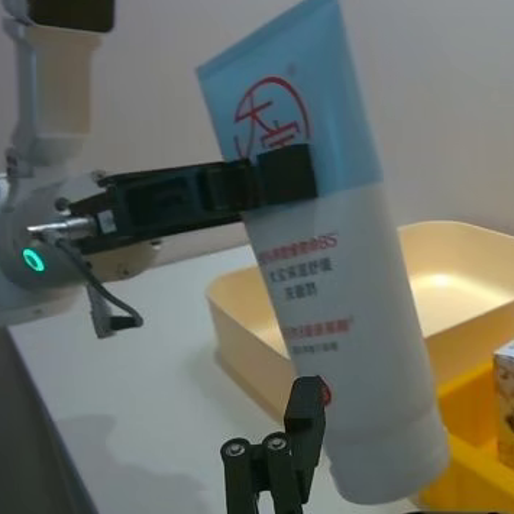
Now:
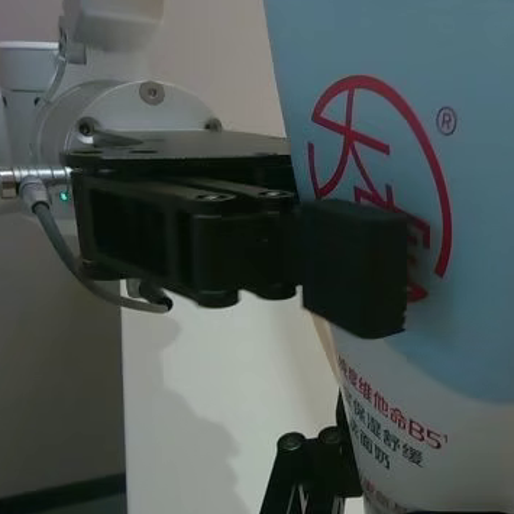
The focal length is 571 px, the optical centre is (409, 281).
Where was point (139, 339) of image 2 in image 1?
[79, 439]
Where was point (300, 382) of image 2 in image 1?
[237, 425]
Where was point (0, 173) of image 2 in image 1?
[31, 228]
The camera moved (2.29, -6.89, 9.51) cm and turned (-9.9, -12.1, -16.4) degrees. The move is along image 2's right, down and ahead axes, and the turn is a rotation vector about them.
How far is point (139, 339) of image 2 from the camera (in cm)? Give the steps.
In image 1: (79, 439)
Lens distortion: small
With the camera's turn undone = (79, 439) rotated by (9.9, 12.1, 16.4) degrees = (214, 256)
Disparity in y = 256 − 339 = -83 px
Pixels from centre = 256 − 281 = -25 px
Depth = (focal length × move down − pixels from centre × move ahead) ÷ disparity = (571 × (-6.89) − (-25) × 9.51) ÷ (-83) = (-3934.19 − (-237.75)) ÷ (-83) = -3696.44 ÷ (-83) = 44.5 cm
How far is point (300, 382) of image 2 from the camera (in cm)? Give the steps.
In image 1: (237, 425)
Lens distortion: small
With the camera's turn undone = (237, 425) rotated by (9.9, 12.1, 16.4) degrees = (346, 287)
Disparity in y = 287 − 382 = -95 px
Pixels from centre = 287 − 281 = 6 px
Depth = (focal length × move down − pixels from centre × move ahead) ÷ disparity = (571 × (-6.89) − 6 × 9.51) ÷ (-95) = (-3934.19 − 57.06) ÷ (-95) = -3991.25 ÷ (-95) = 42.0 cm
